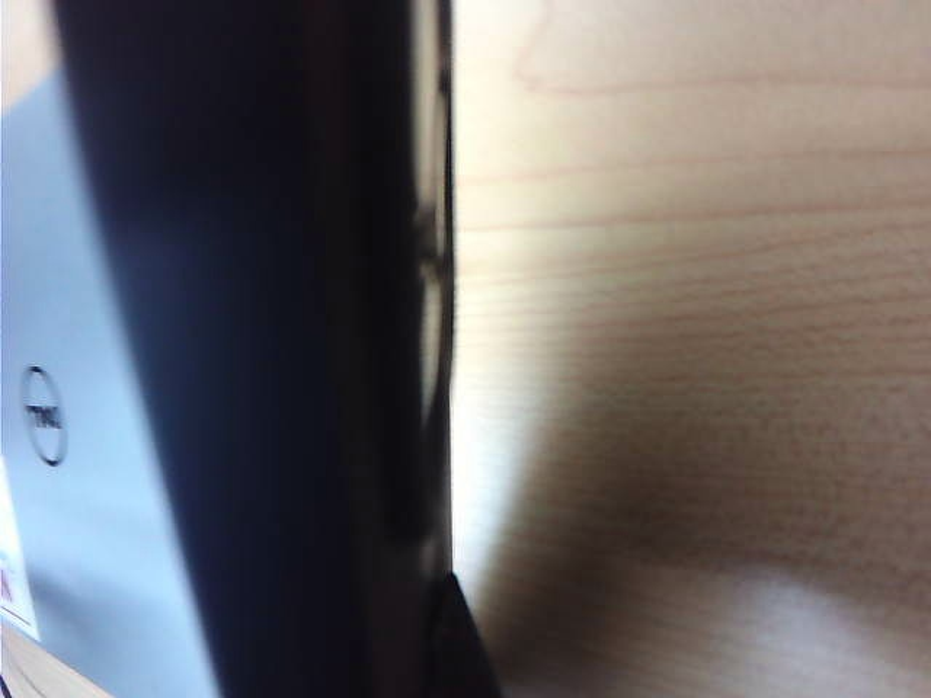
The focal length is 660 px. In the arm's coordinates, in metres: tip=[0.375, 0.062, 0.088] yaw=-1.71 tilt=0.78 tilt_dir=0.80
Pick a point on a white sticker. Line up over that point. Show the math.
White sticker: at (18, 611)
Going straight down, the gripper lands at: (583, 511)
Gap right in the image ≈ -0.314 m
Gap up in the image ≈ -0.130 m
Image right, in the arm's axes = (cos(yaw), sin(yaw)) = (cos(-1.71), sin(-1.71)) = (-0.139, -0.990)
Image up, in the arm's axes = (-sin(yaw), cos(yaw)) = (0.990, -0.139)
Move = gap right × image right + gap up × image up = -0.314 × (-0.139, -0.990) + (-0.130) × (0.990, -0.139) = (-0.085, 0.329) m
New position = tip + move = (0.375, 0.062) + (-0.085, 0.329) = (0.290, 0.391) m
Length of the move = √((-0.085)² + 0.329²) = 0.340 m
Lined up to begin with (within 0.02 m)? 0.340 ≥ 0.02, so no
